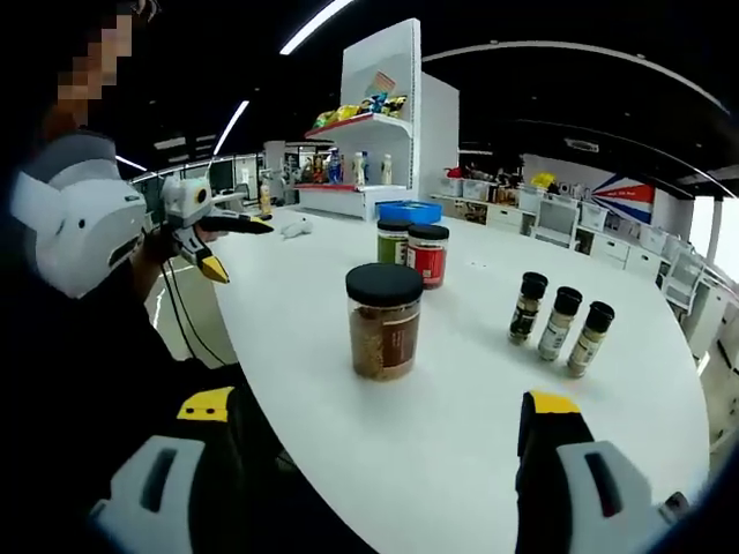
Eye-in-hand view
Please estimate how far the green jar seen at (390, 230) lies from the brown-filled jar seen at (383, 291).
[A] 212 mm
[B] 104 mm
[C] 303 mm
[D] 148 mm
[C]
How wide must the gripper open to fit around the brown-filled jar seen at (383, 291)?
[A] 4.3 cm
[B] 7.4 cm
[B]
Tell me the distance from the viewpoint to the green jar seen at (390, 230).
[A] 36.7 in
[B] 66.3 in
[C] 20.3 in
[C]
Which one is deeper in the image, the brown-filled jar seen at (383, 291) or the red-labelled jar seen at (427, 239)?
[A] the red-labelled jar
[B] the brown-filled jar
[A]
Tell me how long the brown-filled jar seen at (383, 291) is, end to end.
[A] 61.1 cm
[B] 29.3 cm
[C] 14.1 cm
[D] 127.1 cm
[C]
